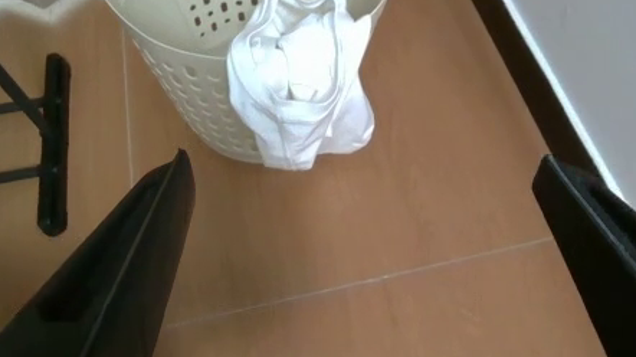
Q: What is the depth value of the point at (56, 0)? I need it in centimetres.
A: 113.0 centimeters
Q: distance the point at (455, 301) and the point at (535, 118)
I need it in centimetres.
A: 45.5 centimeters
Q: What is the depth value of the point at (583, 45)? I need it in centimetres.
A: 85.2 centimeters
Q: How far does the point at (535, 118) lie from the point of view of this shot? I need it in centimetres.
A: 100.0 centimeters
